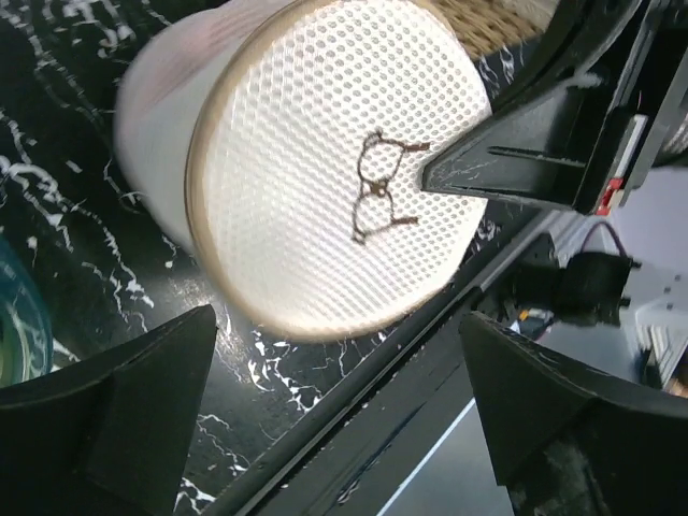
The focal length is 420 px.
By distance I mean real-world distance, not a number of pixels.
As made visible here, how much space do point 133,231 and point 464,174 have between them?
0.818ft

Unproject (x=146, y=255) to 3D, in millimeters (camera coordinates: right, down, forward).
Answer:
(-155, -5, 326)

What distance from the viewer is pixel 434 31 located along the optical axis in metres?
0.179

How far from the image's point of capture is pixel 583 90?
7.76 inches

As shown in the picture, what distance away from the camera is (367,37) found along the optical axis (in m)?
0.168

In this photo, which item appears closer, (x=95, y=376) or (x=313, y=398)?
(x=95, y=376)

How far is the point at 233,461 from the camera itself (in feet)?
1.231

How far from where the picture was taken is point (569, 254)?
2.222 ft

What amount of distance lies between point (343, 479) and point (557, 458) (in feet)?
1.349

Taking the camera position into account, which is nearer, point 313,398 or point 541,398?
point 541,398

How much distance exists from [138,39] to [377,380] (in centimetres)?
39.2

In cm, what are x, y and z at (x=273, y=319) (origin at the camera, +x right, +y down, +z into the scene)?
(-3.5, 2.8, 20.2)

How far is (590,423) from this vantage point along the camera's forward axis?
71 millimetres

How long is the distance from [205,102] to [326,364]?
31.5cm

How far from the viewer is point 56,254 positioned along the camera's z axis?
0.959 feet

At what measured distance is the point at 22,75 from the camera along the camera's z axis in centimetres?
27.7
